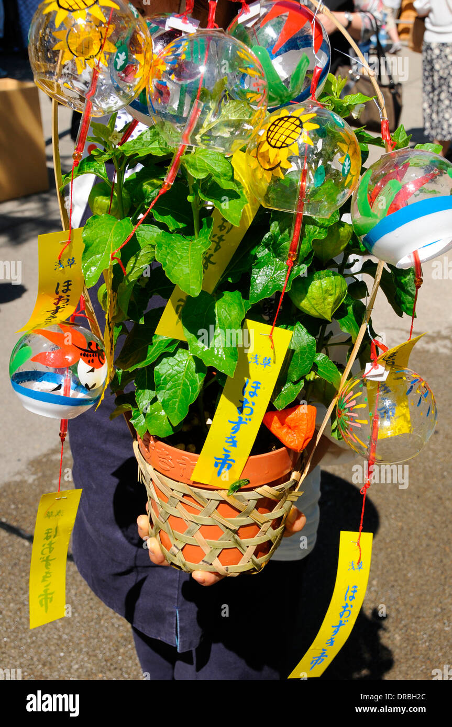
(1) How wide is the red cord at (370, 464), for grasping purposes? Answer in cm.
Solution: 0.4 centimetres
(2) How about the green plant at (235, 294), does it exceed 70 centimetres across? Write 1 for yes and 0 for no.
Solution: 0
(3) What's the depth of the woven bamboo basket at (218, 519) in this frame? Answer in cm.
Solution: 89.8 centimetres
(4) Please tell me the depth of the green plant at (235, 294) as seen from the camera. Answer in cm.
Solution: 84.6 centimetres
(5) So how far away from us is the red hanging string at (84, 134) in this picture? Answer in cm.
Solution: 81.7 centimetres
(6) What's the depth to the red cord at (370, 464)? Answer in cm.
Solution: 91.3 centimetres
